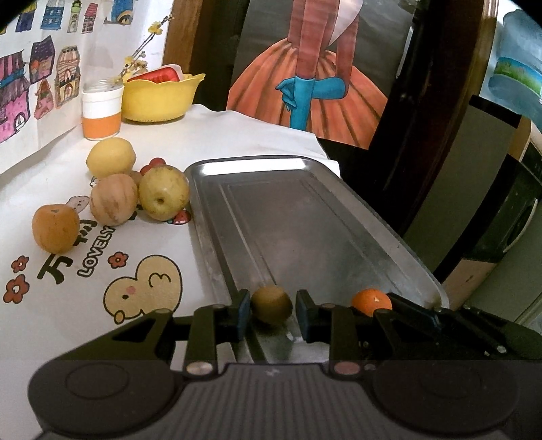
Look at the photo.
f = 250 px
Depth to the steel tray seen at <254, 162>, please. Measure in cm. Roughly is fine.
35
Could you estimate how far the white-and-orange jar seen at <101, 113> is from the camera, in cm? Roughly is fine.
32
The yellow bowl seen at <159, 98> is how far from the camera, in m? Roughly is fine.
0.40
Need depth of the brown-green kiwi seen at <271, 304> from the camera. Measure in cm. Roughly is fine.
15
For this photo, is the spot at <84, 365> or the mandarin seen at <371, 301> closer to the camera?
spot at <84, 365>
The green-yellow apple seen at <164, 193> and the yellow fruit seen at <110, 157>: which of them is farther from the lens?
yellow fruit
